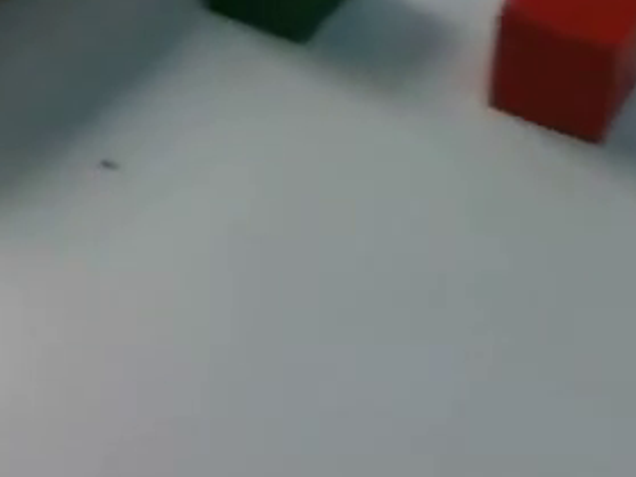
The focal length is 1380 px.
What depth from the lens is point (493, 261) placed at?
50.2cm

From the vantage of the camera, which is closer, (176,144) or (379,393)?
(379,393)

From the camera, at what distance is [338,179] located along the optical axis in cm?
53.1

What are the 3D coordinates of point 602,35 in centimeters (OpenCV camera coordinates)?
(10.4, -7.4, 50.4)

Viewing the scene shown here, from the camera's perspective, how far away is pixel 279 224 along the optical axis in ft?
1.70

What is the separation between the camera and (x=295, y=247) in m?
0.51

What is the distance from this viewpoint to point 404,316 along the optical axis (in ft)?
1.59

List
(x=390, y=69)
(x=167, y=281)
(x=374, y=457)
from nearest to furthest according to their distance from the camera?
1. (x=374, y=457)
2. (x=167, y=281)
3. (x=390, y=69)

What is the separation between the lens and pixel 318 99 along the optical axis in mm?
561

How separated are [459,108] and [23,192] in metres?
0.17

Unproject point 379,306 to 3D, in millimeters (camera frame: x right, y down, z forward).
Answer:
(22, 24, 490)

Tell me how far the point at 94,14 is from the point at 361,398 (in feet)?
0.75

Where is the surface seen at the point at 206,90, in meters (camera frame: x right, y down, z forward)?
(-0.045, -0.060, 0.566)

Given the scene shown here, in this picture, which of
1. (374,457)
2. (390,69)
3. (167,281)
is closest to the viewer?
(374,457)

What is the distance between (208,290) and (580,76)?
0.16m

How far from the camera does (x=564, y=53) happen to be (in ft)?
1.69

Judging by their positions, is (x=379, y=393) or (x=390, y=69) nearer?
(x=379, y=393)

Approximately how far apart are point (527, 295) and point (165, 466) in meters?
0.14

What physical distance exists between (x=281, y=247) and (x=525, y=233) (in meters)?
0.09

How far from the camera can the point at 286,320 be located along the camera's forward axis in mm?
487

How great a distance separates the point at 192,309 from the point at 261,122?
0.10 m

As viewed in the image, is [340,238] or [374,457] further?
[340,238]

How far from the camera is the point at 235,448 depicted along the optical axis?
1.487 feet
